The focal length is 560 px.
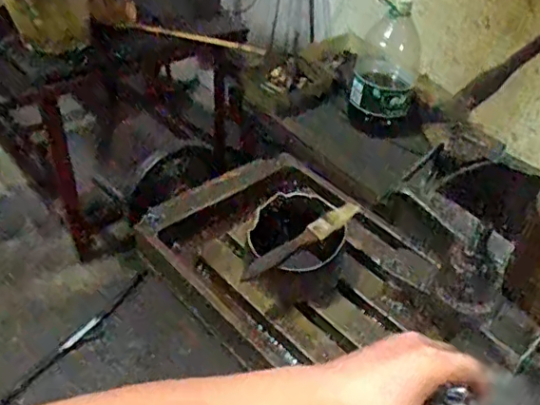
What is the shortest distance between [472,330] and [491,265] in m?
0.063

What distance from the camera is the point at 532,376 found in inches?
19.26

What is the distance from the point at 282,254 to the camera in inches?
22.06

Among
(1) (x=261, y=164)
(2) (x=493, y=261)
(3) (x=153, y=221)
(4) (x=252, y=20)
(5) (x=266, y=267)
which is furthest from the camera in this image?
(4) (x=252, y=20)

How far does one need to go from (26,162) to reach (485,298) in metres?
0.397

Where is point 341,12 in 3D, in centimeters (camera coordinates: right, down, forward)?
(27.4, -72.3, 211.0)

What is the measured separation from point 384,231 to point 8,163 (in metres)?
0.399

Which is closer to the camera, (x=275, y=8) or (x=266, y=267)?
(x=266, y=267)

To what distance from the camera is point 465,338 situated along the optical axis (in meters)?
0.507

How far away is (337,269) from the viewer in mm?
578

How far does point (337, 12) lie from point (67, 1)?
197.1 centimetres

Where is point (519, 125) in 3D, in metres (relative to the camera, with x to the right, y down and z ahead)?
(0.379, -0.118, 0.827)

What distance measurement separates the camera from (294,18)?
219.9 centimetres

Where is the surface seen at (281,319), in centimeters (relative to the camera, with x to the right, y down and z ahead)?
(1.2, 11.7, 55.4)

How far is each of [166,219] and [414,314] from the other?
1.017 ft

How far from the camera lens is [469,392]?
414 millimetres

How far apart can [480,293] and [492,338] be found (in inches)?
1.69

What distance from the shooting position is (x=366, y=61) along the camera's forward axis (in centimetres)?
173.9

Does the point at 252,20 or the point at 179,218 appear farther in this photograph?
the point at 252,20

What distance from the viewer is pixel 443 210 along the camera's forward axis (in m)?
0.672

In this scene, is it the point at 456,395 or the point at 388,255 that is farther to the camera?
the point at 388,255

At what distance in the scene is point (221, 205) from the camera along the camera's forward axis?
70.3 centimetres

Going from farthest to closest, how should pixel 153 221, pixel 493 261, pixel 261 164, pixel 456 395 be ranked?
pixel 261 164
pixel 153 221
pixel 493 261
pixel 456 395
